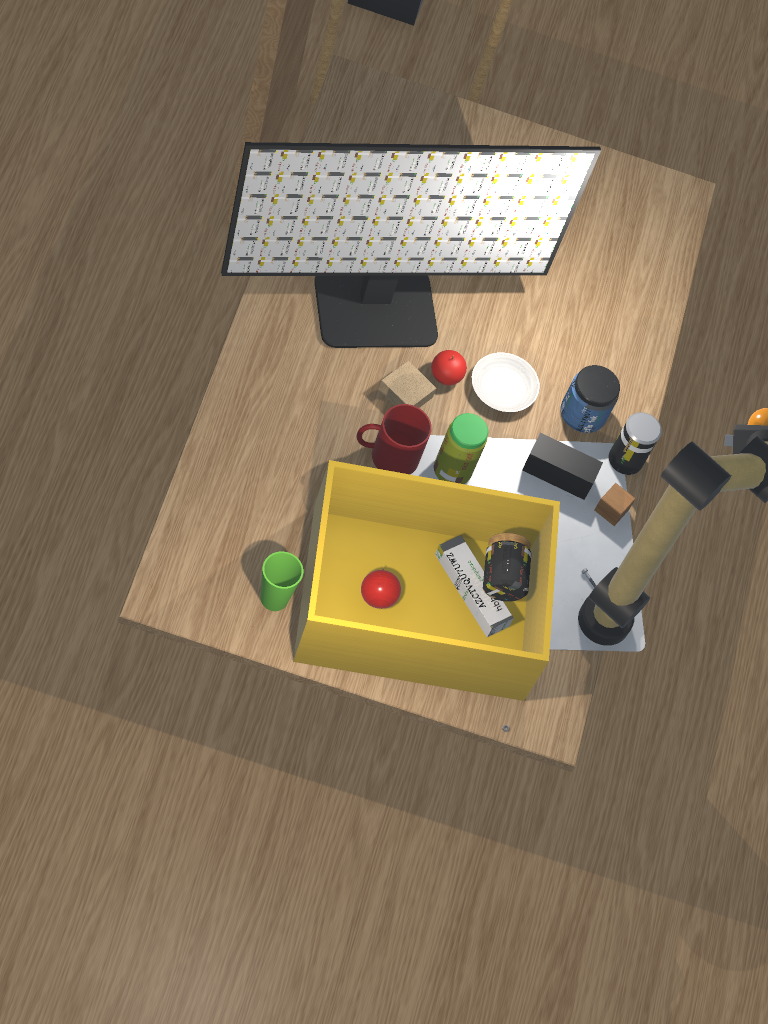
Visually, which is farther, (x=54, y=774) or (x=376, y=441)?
(x=54, y=774)

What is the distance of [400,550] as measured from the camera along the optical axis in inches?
137.64

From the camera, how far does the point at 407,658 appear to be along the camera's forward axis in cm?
330.6

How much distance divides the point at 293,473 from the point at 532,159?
2.255 ft

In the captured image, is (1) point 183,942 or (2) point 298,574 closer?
(2) point 298,574

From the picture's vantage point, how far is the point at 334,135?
12.799 feet

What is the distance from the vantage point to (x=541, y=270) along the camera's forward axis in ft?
12.042

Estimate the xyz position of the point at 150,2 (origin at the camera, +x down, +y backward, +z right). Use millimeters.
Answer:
(-1246, -4893, -571)

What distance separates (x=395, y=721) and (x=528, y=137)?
47.82 inches

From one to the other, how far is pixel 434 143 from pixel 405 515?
863 millimetres

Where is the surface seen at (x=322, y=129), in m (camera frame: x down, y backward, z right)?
(-0.746, -3.903, -0.120)

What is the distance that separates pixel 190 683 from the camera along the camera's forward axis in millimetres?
4080

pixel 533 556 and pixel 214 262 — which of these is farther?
pixel 214 262

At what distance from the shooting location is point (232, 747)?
4.031 meters

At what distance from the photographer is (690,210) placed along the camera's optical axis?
397.2 cm

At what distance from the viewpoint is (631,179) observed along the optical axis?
156.76 inches

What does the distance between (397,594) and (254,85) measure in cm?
132.8
